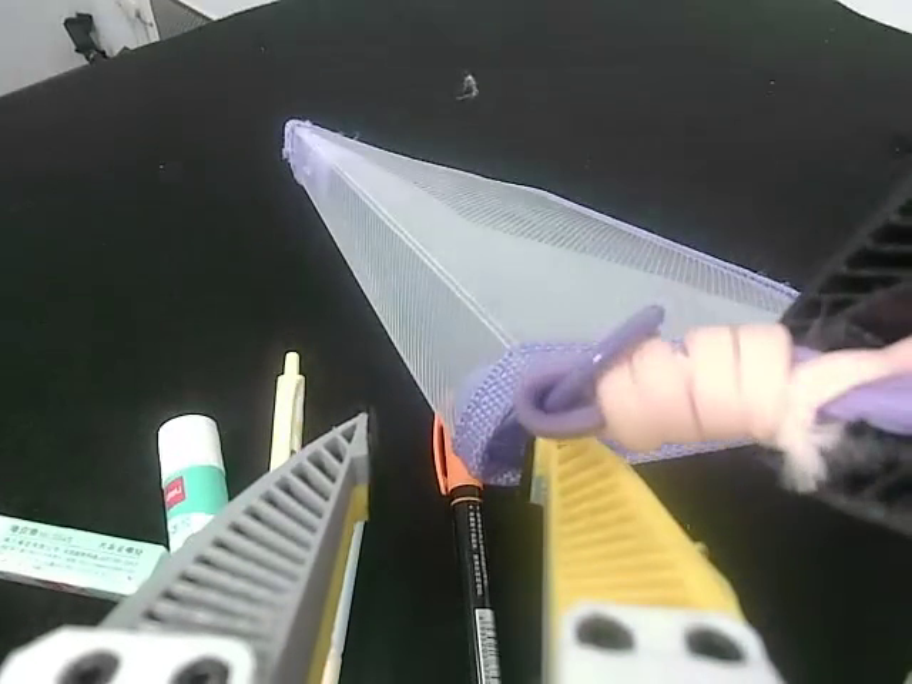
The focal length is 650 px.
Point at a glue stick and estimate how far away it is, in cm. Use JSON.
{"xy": [194, 470], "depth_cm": 22.6}
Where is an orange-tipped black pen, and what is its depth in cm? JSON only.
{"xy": [468, 556], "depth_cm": 22.3}
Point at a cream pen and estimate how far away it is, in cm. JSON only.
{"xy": [284, 413], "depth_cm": 26.0}
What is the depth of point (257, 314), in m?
0.304
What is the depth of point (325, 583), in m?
0.098
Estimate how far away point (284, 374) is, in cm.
28.1
